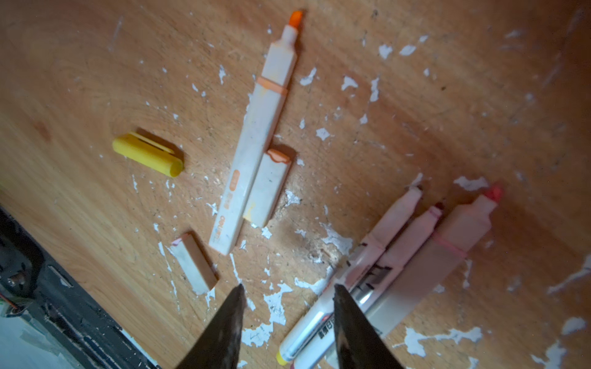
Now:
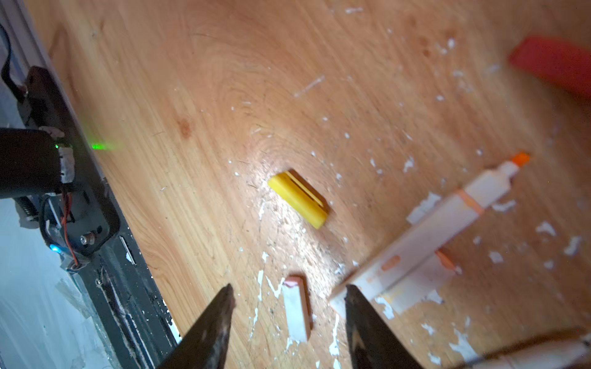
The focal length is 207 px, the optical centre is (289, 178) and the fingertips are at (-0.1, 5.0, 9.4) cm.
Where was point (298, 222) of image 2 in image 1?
[166, 180]
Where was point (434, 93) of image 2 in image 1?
out of view
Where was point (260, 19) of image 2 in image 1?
out of view
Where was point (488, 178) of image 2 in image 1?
[273, 52]
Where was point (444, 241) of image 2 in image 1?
[266, 136]
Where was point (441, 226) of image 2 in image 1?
[256, 121]
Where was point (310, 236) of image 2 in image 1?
[180, 189]
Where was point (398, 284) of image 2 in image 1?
[249, 199]
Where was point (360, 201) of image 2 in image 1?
[201, 132]
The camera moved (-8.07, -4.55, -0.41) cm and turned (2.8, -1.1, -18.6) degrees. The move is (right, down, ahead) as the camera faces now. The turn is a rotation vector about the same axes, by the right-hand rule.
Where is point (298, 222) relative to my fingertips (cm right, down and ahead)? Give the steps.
Same point in image 1: (166, 180)
Lens distortion: small
Corrected for the turn = (166, 180) rotated by (-2.8, 1.1, 18.6) degrees = (176, 152)
Shift in x = 176 - 298 = -122 px
Pixels from centre = 176 - 289 = -113 px
Depth = (focal length · move right - pixels from centre · move ahead) / shift = (207 · (-8.07) - (-113) · (-0.41)) / (-122) = (-1670.49 - 46.33) / (-122) = -1716.82 / (-122) = 14.1 cm
Right of the camera ≈ 0.6 cm
Down from the camera ≈ 2.8 cm
From the fingertips = (right, down, depth) - fingertips = (0.6, 2.8, 14.1) - (-0.1, 5.0, 9.4) = (0.7, -2.2, 4.7) cm
Between the fingers? no
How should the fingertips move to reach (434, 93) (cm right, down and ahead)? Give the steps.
Same point in image 1: out of view, so can't triangulate
Depth ≈ 10.5 cm
Right of the camera ≈ 7.4 cm
Down from the camera ≈ -4.1 cm
From the fingertips = (right, down, depth) - fingertips = (7.4, -4.1, 10.5) - (-0.1, 5.0, 9.4) = (7.5, -9.1, 1.1) cm
Between the fingers? no
